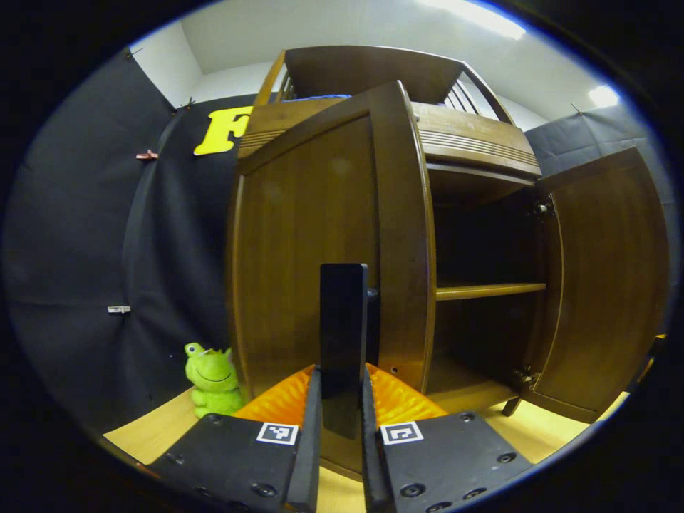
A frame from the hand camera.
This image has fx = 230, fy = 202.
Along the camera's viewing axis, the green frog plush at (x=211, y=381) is 35.8 cm out.
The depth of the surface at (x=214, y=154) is 75.5 cm.
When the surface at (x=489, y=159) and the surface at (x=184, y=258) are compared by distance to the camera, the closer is the surface at (x=489, y=159).
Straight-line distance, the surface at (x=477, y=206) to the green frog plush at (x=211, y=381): 83.1 cm.
